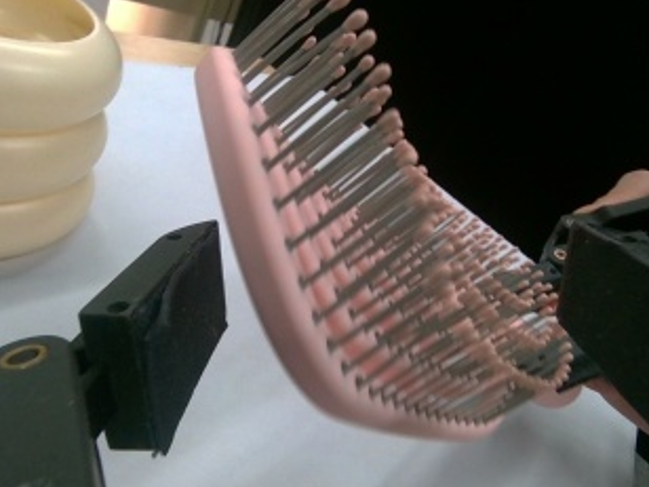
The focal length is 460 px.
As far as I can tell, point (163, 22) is 183 cm from the camera.
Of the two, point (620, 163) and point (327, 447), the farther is point (620, 163).
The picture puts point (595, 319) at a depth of 9 cm.
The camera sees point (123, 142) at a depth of 32 cm.
